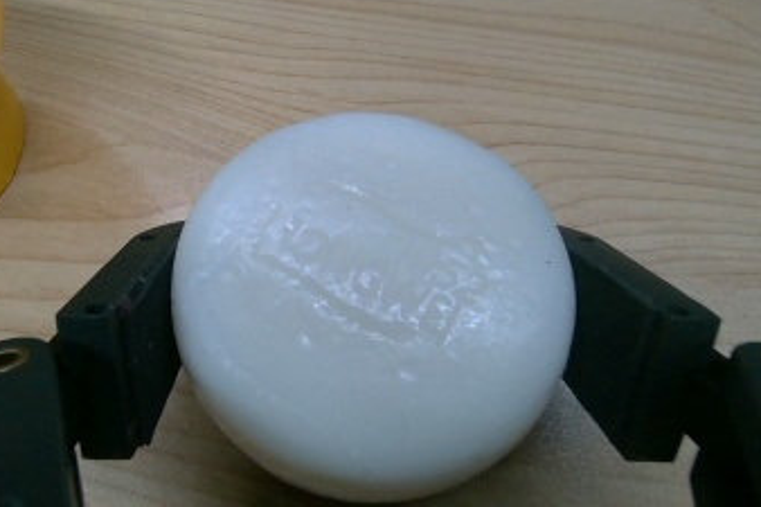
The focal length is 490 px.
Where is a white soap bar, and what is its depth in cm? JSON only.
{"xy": [374, 289], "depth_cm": 6.8}
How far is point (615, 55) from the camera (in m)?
0.143
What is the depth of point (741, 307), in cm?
10.7
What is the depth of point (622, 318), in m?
0.070
